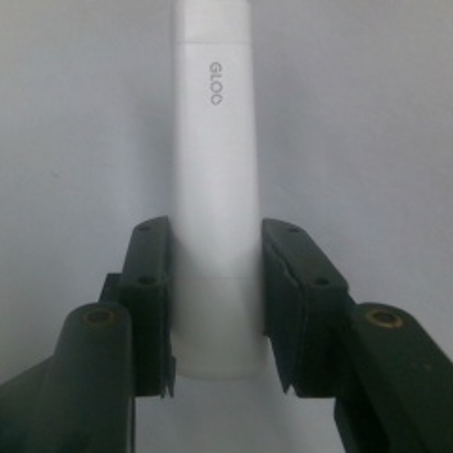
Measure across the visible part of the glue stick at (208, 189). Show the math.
Real span ≈ 1.9 cm
Endpoints: (174, 190), (257, 188)
Span in the image = √((257 - 174)² + (190 - 188)²) = 83 px
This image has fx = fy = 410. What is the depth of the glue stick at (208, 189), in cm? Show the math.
Distance from the camera = focal length · real span / span in the image = 410 · 1.9 / 83 = 9.4 cm
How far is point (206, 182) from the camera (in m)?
0.091
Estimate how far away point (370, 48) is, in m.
0.153
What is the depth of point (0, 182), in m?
0.142
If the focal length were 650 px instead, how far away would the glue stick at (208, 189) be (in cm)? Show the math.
Distance from the camera = focal length · real span / span in the image = 650 · 1.9 / 83 = 14.9 cm
